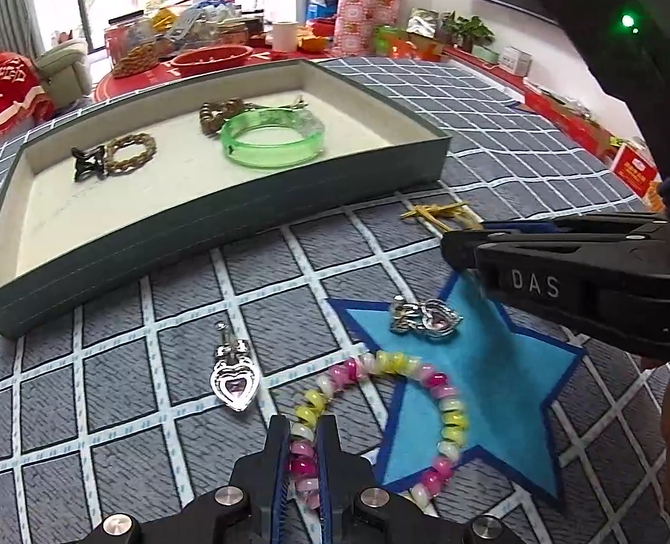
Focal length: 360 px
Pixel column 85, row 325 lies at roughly 5.6 inches from the camera.
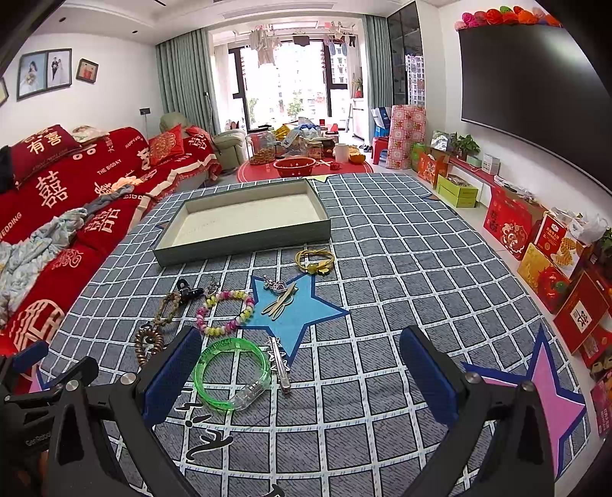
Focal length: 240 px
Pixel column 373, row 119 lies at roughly 113.2 inches from the camera.
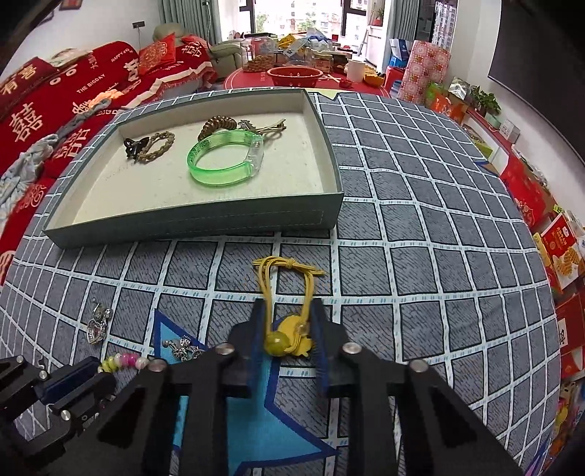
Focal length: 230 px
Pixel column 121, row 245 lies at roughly 6.1 inches from the camera.
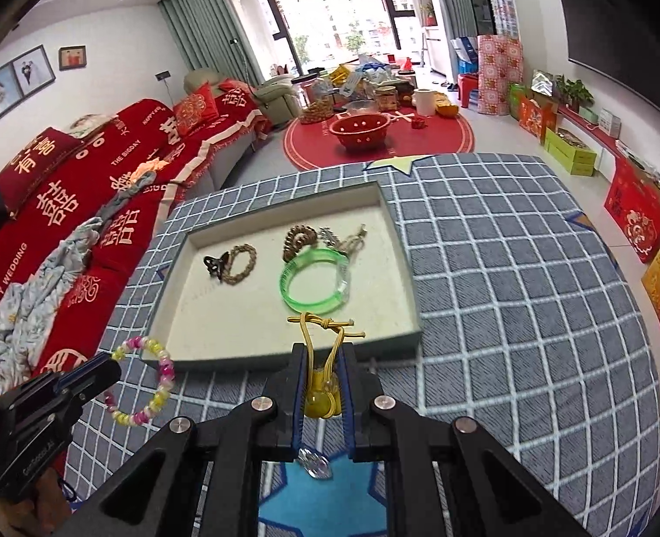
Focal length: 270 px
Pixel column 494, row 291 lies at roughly 8.8 inches from the camera.
